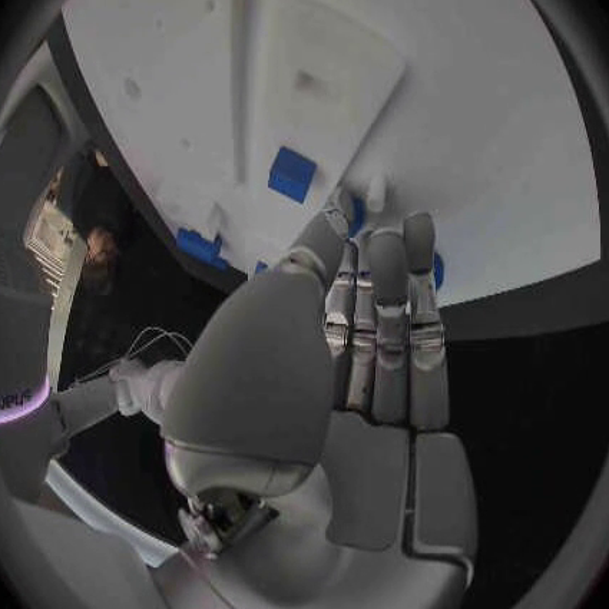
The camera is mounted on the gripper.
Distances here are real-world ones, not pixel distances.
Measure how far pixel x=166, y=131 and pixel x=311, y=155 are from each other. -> 10.8 centimeters
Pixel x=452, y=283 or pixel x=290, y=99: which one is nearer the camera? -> pixel x=290, y=99
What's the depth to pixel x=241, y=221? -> 19.0 centimeters
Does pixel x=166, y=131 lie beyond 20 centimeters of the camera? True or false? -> false
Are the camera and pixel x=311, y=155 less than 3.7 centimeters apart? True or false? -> false
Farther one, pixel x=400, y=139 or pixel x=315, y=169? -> pixel x=315, y=169
